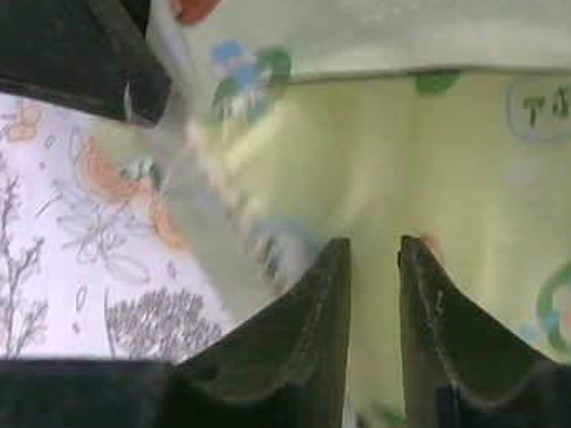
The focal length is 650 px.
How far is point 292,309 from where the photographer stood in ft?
0.334

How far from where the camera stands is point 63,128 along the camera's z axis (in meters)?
0.295

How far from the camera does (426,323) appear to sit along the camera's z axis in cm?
9.5

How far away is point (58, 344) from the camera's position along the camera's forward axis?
26.5cm

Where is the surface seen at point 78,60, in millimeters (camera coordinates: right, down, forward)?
(-44, -33, 144)

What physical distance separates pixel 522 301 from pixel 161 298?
0.446ft

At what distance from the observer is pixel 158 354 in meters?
0.253

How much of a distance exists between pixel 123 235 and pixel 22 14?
0.141 meters

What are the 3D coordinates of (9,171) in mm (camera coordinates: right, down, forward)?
(-116, -19, 295)

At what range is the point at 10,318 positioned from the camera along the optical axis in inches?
10.77

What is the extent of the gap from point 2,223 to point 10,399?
0.271 meters

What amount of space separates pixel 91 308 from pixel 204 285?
45 mm

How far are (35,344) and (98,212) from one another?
5.5 centimetres

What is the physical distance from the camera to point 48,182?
0.288 meters

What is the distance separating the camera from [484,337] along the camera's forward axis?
0.286ft

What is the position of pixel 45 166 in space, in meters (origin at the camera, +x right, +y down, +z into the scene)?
(-0.100, -0.021, 0.291)

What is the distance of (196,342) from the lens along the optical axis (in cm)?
25.0
